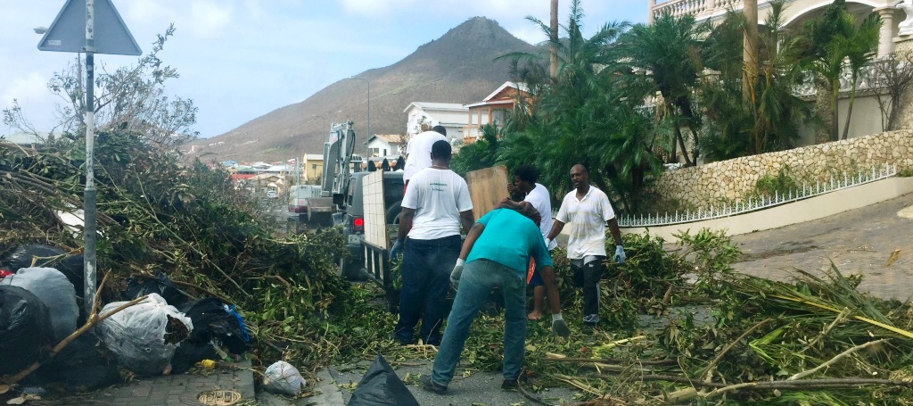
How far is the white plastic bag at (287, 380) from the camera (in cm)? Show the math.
Edges: (262, 381), (306, 381)
Physical span ≈ 31.2 cm
Span in the image = 306 - 262 = 44 px
Focal length ≈ 800 px
Distance from the camera = focal length * physical span / span in the image = 800 * 31.2 / 44 = 567.3 cm
